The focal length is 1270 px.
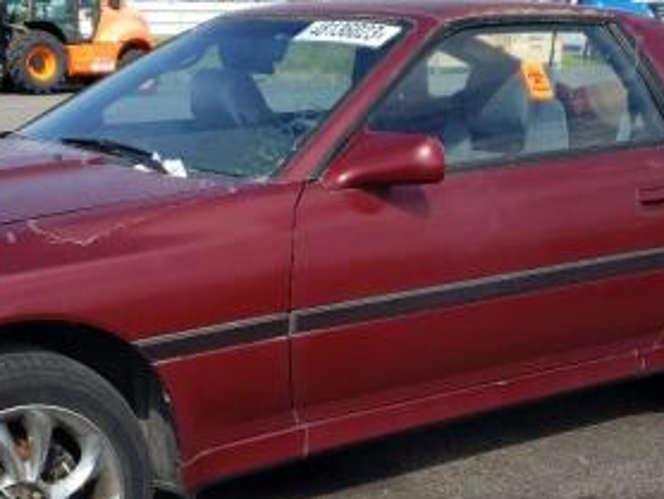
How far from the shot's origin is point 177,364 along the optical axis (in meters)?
3.13

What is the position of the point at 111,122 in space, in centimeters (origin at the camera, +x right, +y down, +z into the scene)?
(-71, -41, 407)

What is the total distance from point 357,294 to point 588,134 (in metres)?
1.14

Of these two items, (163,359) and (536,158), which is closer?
(163,359)

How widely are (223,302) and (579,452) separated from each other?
169cm

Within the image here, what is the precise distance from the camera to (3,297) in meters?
2.80

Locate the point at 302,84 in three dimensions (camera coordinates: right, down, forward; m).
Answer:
(-0.09, -0.49, 3.80)

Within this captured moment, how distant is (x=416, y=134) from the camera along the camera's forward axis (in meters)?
3.58

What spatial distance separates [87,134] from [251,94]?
0.56 meters

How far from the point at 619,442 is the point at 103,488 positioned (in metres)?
2.08

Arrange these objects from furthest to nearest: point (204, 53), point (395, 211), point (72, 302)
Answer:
1. point (204, 53)
2. point (395, 211)
3. point (72, 302)

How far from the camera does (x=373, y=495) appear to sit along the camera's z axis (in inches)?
153

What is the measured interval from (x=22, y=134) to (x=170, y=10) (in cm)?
4212

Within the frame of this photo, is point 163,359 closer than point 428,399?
Yes

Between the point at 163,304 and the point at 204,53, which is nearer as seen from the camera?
the point at 163,304

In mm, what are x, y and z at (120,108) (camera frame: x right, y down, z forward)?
(-694, -462, 4162)

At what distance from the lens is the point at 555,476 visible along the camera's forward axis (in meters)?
4.11

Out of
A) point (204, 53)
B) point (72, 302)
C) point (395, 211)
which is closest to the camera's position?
point (72, 302)

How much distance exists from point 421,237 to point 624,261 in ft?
2.76

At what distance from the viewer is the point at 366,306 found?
11.3 ft

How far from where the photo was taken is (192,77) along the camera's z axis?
13.5 ft

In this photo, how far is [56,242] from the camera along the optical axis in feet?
9.77

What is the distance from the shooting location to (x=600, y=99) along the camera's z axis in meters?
4.23
